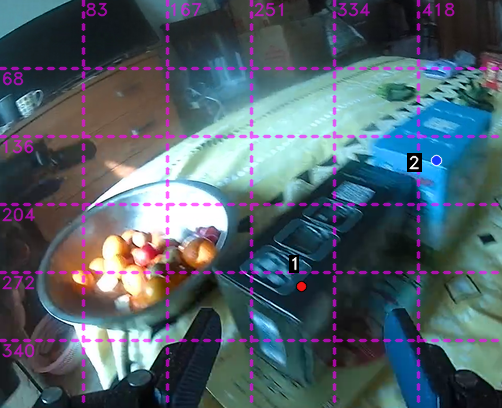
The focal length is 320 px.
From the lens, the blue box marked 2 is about 23.9 cm away.
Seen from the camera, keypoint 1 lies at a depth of 18.1 cm.
